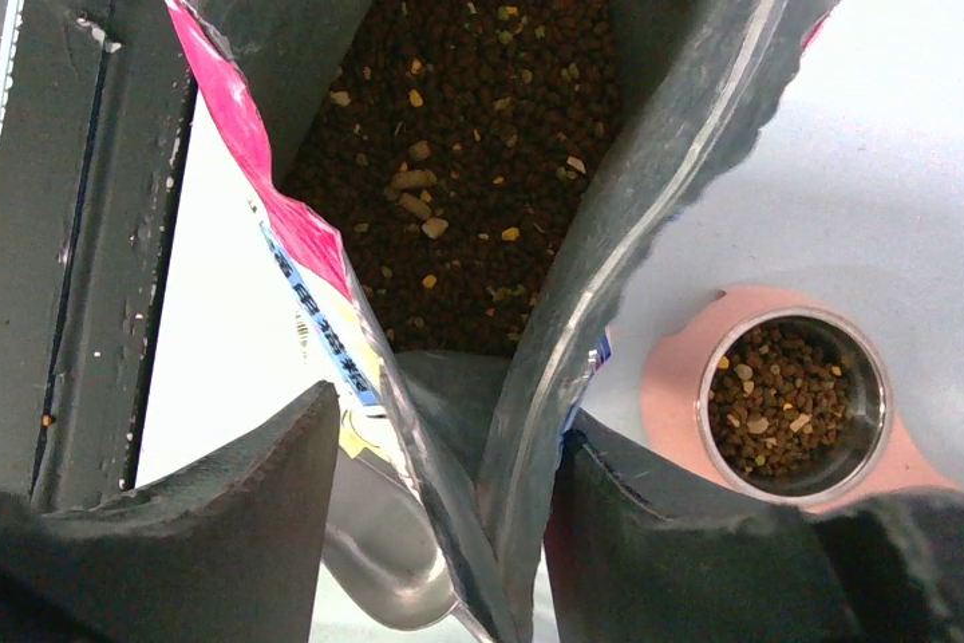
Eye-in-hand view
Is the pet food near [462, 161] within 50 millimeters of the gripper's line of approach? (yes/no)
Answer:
No
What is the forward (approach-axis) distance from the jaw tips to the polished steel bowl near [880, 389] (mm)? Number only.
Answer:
124
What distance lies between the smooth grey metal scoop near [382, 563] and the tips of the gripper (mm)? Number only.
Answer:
301
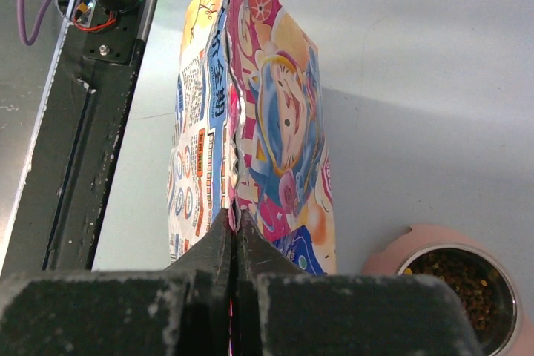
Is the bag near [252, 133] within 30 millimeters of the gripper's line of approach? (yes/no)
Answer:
Yes
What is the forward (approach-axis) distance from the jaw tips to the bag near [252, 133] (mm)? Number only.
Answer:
55
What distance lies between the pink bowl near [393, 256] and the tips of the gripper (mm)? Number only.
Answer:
290
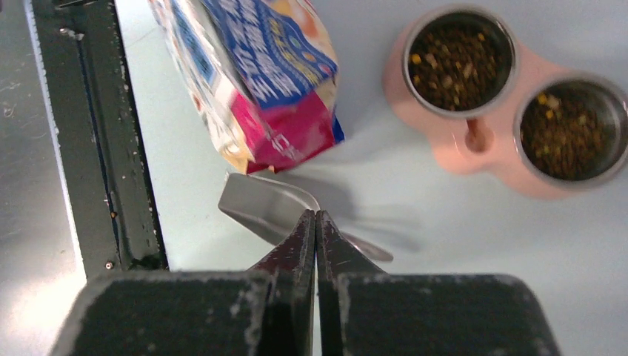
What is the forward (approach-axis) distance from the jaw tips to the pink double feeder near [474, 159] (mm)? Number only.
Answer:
171
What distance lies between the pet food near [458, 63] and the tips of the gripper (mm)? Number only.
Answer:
325
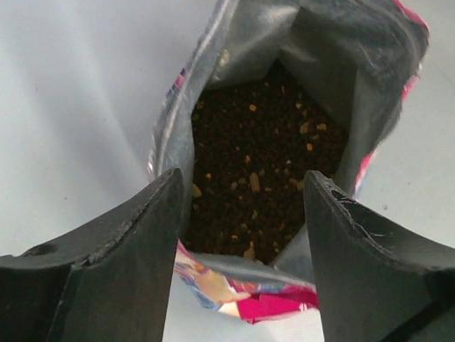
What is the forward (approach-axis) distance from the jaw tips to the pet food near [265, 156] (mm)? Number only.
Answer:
164
